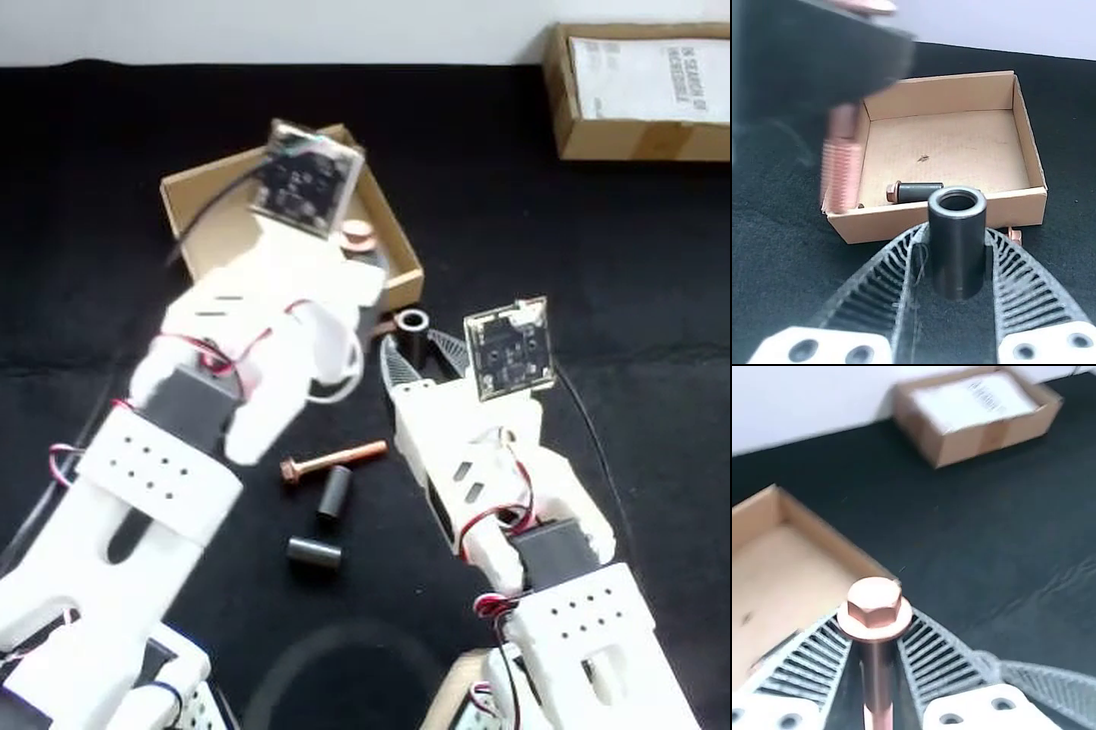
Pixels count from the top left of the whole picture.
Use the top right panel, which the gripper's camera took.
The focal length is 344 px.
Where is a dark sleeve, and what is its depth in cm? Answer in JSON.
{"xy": [957, 236], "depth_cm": 11.0}
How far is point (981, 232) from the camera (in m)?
0.115
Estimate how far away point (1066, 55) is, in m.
0.417
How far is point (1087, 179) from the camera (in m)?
0.300
